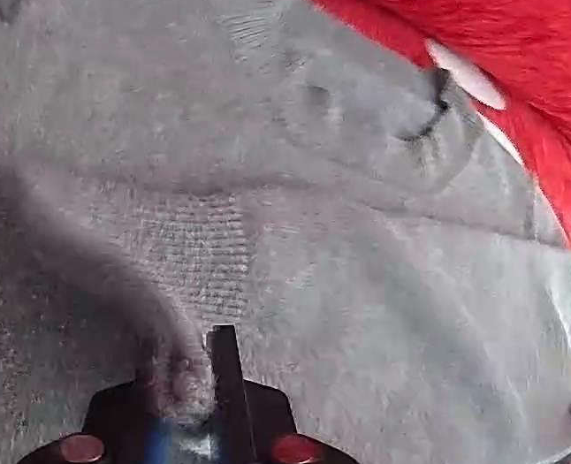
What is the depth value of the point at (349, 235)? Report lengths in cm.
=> It's roughly 21 centimeters from the lens.
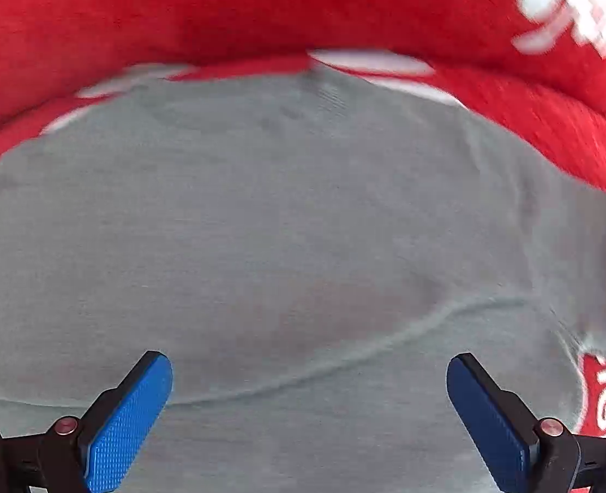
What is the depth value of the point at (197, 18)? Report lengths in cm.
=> It's roughly 17 centimeters from the lens.
